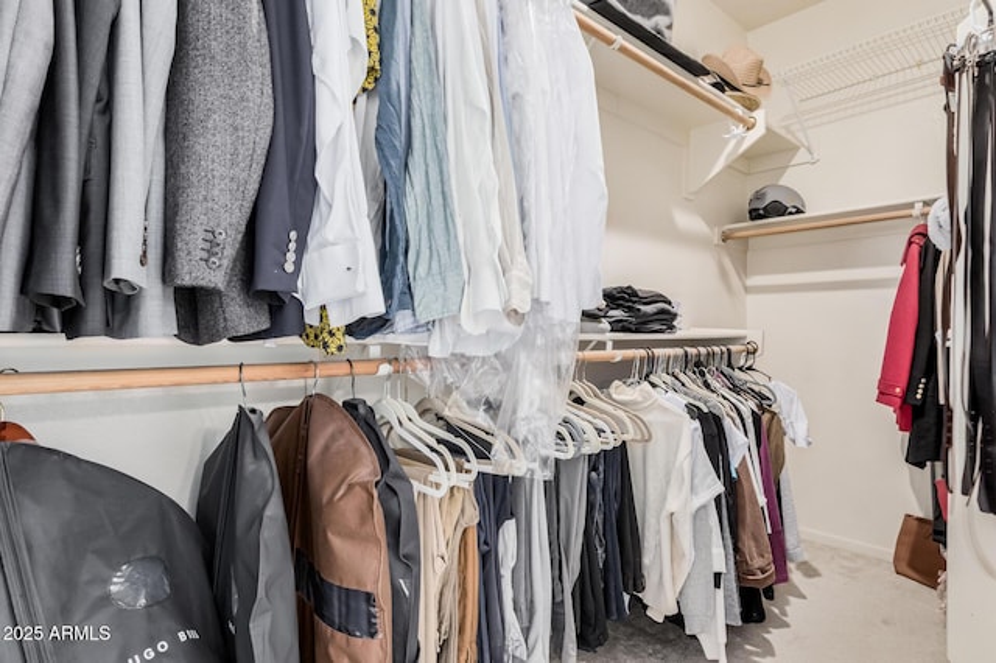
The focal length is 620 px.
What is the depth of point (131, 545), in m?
1.07
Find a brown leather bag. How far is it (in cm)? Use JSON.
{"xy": [918, 551], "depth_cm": 240.3}
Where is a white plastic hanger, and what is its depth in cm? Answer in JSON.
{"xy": [420, 447], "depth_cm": 135.4}
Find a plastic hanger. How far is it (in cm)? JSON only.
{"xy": [419, 444], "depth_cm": 136.7}
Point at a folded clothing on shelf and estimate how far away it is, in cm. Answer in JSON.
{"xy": [635, 310], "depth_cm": 204.0}
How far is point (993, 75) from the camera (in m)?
1.38
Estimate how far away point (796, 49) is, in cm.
290.2
